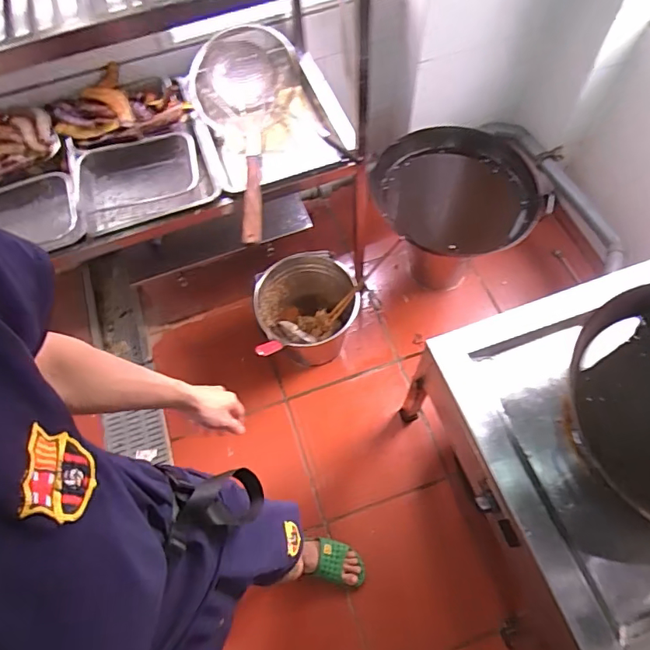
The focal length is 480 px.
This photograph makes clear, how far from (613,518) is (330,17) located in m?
1.411

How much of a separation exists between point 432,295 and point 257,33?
0.986 meters

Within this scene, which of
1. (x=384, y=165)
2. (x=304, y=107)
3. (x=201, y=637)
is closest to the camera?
(x=201, y=637)

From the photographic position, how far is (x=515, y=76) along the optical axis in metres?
1.619

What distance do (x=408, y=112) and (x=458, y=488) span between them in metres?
1.244

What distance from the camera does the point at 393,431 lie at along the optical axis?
60.75 inches

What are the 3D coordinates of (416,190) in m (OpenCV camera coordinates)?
(0.315, -0.465, 1.660)

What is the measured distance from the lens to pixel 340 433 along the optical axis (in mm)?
1567

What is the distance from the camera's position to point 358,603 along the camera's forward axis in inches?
53.29

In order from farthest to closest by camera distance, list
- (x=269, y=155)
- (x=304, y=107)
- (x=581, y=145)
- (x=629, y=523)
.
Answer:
(x=581, y=145) → (x=304, y=107) → (x=269, y=155) → (x=629, y=523)

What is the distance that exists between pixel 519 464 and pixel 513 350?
0.250m

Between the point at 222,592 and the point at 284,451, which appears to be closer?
the point at 222,592

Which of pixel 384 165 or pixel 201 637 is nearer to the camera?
pixel 201 637

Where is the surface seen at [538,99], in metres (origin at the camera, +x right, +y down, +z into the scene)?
(0.750, -0.791, 1.692)

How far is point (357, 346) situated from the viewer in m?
1.668

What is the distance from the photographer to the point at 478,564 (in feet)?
4.286

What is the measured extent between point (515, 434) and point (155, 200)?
975 millimetres

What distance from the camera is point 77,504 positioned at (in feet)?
0.968

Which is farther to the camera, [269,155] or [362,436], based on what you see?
[362,436]

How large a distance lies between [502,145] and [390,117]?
1.357 ft

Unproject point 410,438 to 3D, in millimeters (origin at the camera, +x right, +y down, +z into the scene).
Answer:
(271, 359, 1518)

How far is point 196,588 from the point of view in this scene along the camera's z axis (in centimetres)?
53.4

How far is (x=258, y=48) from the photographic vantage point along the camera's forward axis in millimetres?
1324
